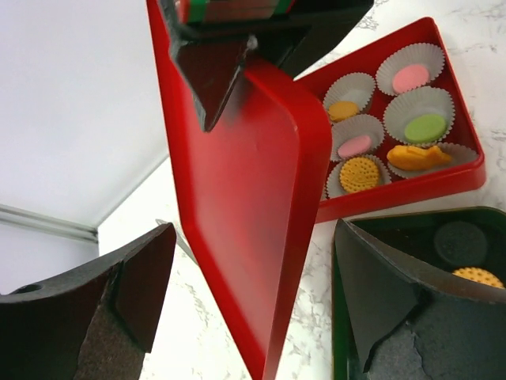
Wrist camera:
To close the horizontal gap between the orange cookie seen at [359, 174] and the gripper by moving only the gripper, should it be shifted left or right?
1) right
2) left
1
As a shutter curtain closes across the frame starting from the right, which is hidden last, the lid or the orange cookie?
1) the orange cookie
2) the lid
2
Which would a tape measure from the camera show a bigger reading for, the orange cookie or the lid?
1) the orange cookie
2) the lid
1
If the gripper traveled in a straight line from the camera to each object, which trip would be longer, the orange cookie or the lid?
1) the lid
2) the orange cookie
2
